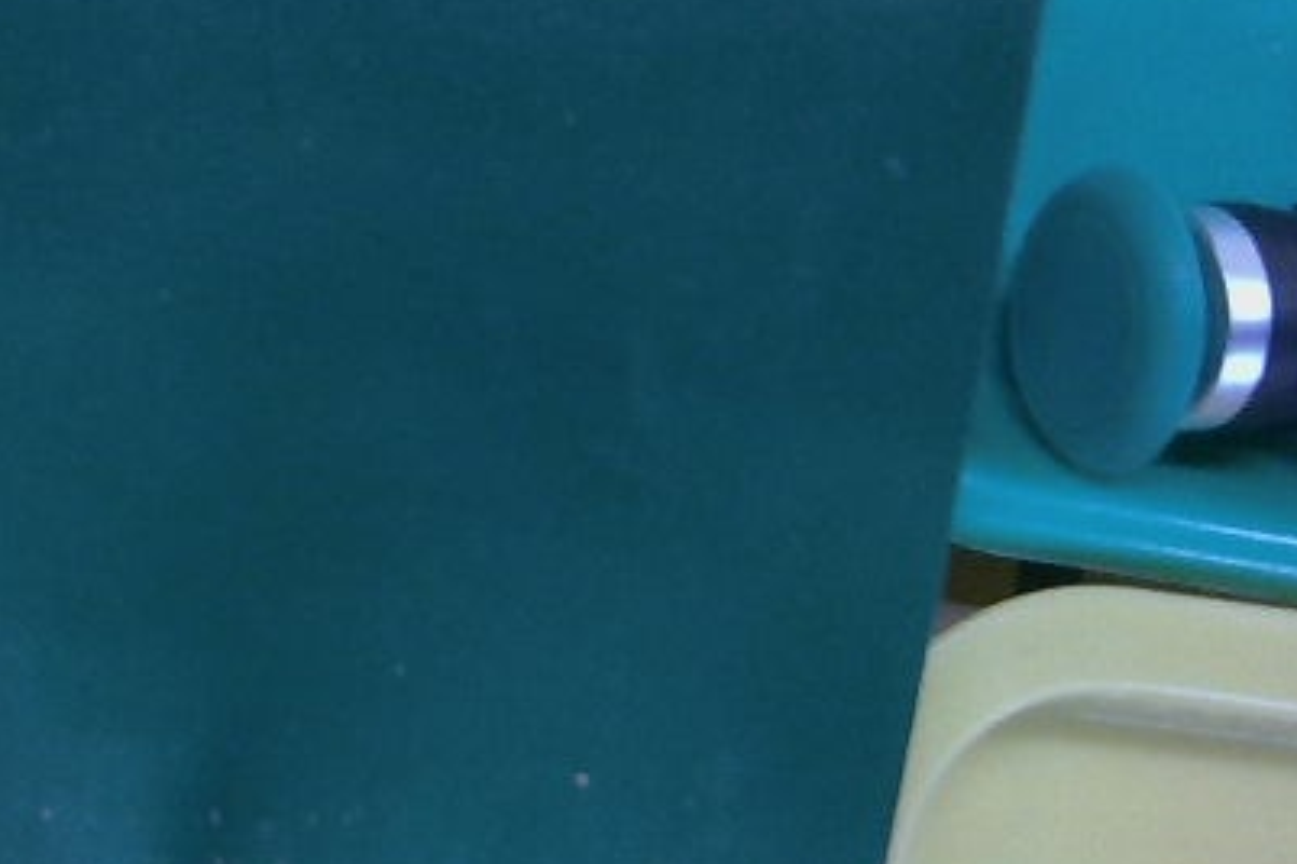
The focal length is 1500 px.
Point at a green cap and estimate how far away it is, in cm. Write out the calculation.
Location: (1107, 283)
Edges: (1087, 472), (1129, 177)
Size in the image = √((1129 - 1087)² + (472 - 177)²) = 298 px
Real size ≈ 3.7 cm
Depth = focal length · real size / size in the image = 1500 · 3.7 / 298 = 18.6 cm
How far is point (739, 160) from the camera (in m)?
0.141
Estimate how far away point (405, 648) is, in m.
0.145
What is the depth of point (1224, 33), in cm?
21.3
